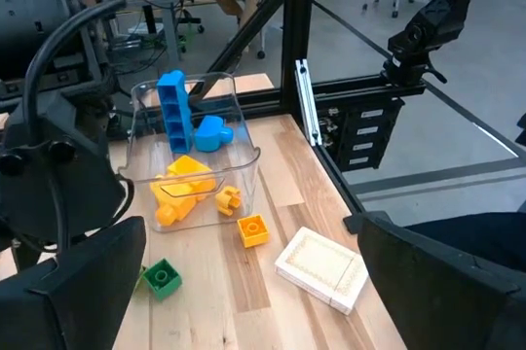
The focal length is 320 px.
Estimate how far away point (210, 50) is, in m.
2.979
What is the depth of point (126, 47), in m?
2.671
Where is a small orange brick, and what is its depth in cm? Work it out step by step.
Pixel: (252, 230)
Opposite edges: (250, 216), (257, 245)
Apparent size = sqrt((257 - 250)**2 + (245 - 216)**2) = 30 px
Actual size ~ 3.8 cm
Distance from the camera = focal length * actual size / apparent size = 320 * 3.8 / 30 = 40.5 cm
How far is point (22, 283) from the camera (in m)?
0.062
